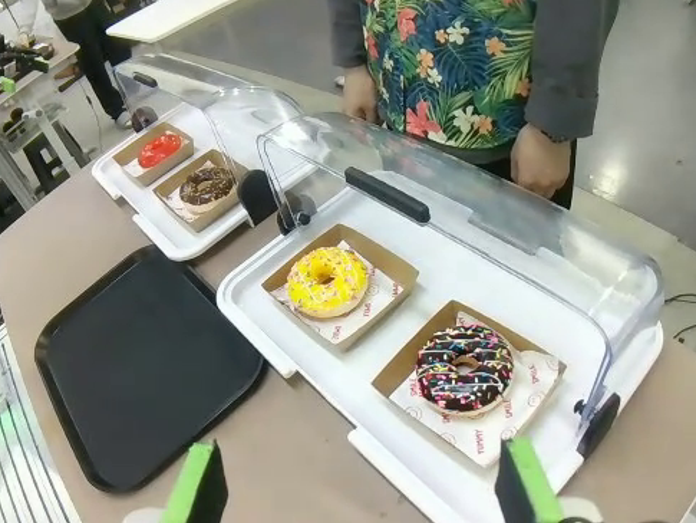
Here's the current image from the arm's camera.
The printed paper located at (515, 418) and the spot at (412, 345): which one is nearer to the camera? The printed paper located at (515, 418)
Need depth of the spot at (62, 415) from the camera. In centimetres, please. About 58.3 cm
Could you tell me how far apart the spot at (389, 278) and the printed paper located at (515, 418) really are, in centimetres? About 21.0 cm
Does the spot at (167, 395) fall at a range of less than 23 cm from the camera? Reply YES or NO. NO
